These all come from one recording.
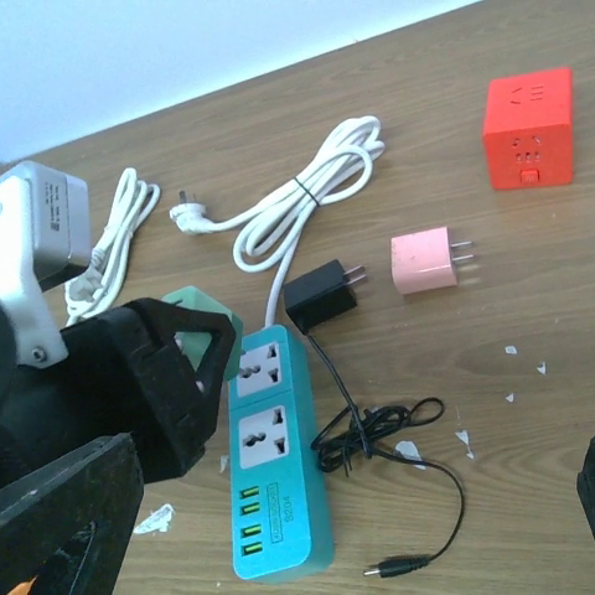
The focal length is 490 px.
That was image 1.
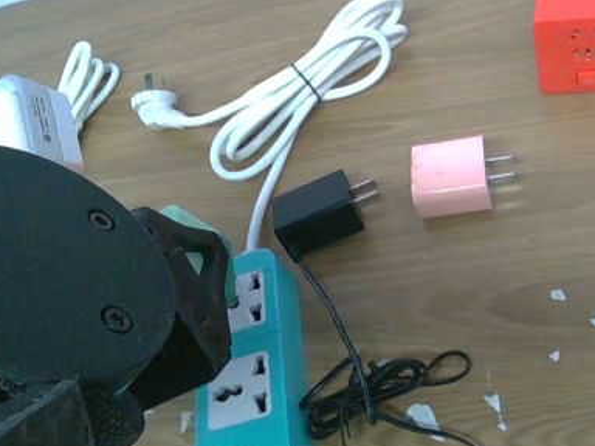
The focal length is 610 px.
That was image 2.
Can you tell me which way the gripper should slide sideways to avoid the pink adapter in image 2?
Left

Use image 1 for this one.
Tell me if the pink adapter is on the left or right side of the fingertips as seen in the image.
Right

